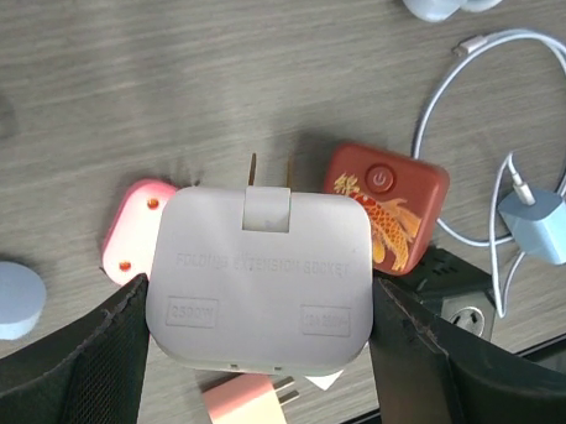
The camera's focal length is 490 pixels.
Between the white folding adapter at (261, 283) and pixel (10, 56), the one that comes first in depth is the white folding adapter at (261, 283).
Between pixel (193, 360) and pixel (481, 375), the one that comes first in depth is pixel (481, 375).
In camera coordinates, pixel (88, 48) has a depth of 22.7cm.
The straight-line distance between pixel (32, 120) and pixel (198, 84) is 8.1cm.
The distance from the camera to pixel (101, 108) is 23.7cm.
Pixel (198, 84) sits 25.0cm from the camera.
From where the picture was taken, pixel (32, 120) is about 22.7cm away.
